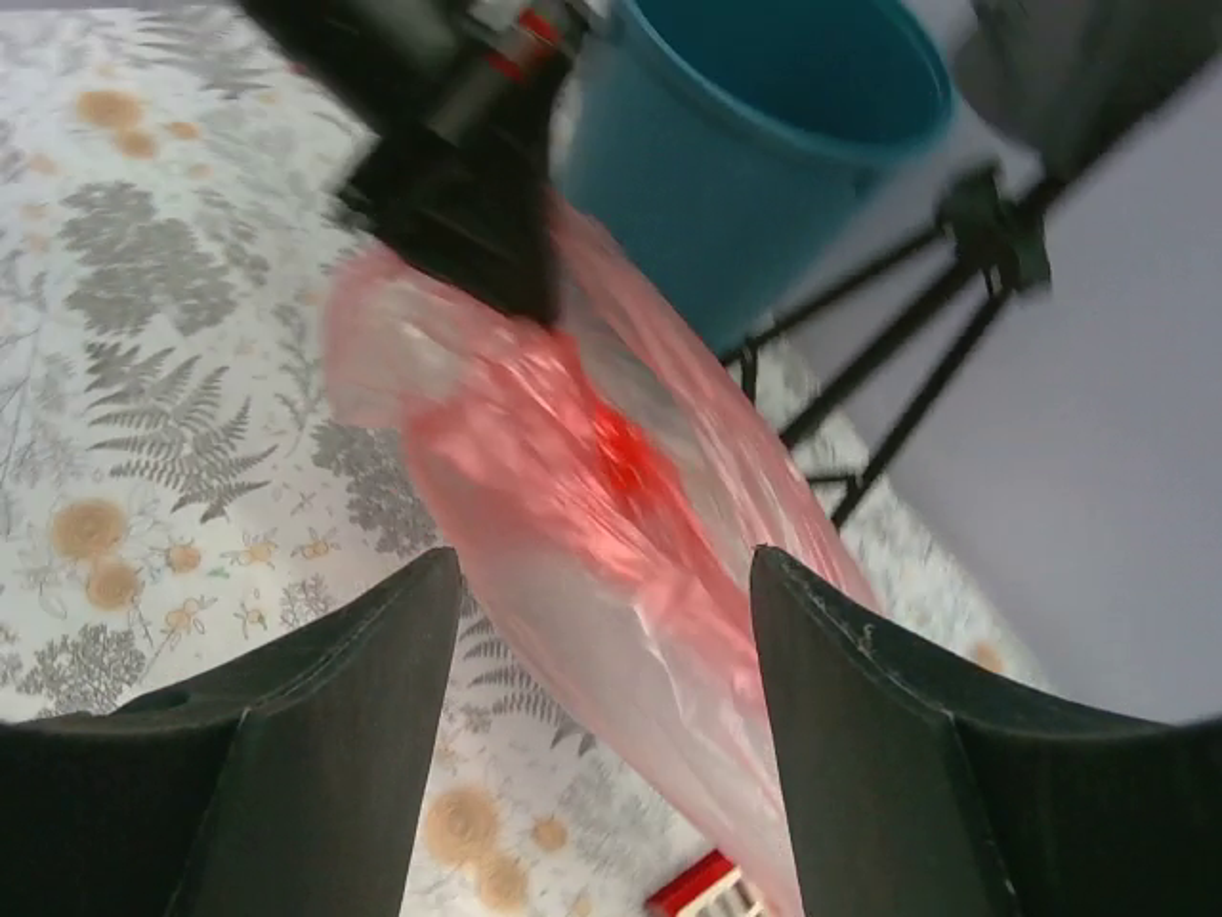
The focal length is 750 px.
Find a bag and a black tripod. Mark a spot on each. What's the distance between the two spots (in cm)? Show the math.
Bag: pixel (604, 482), depth ≈ 28.3 cm
Black tripod: pixel (995, 230), depth ≈ 35.6 cm
Difference across the image ≈ 22.1 cm
Depth difference = 35.6 - 28.3 = 7.3 cm
Total distance = √(difference across the image² + depth difference²) = √(22.1² + 7.3²) = 23.3 cm
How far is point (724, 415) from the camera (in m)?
0.275
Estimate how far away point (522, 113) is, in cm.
24.5
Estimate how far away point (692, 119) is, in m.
0.421
